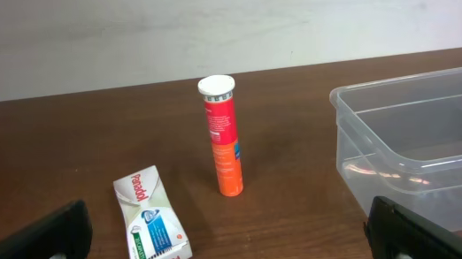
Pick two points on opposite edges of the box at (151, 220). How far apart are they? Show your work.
Real size ~ 4.5 cm
Edge pixels: (126, 231), (174, 212)
Size in pixels = sqrt((174 - 126)**2 + (231 - 212)**2) = 52 px
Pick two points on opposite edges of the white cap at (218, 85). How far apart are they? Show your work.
Real size ~ 3.3 cm
Edge pixels: (198, 85), (234, 85)
Size in pixels = 234 - 198 = 36 px
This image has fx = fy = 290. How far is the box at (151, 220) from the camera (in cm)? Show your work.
Distance from the camera = focal length * real size / size in pixels = 290 * 4.5 / 52 = 25.1 cm
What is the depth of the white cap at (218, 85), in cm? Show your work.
Distance from the camera = focal length * real size / size in pixels = 290 * 3.3 / 36 = 26.6 cm
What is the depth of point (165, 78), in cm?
64.1
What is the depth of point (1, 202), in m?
0.358
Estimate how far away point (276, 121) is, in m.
0.452
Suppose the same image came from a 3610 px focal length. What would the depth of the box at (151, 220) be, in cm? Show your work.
Distance from the camera = focal length * real size / size in pixels = 3610 * 4.5 / 52 = 312.4 cm
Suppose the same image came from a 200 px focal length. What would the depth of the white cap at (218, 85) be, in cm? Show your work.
Distance from the camera = focal length * real size / size in pixels = 200 * 3.3 / 36 = 18.3 cm
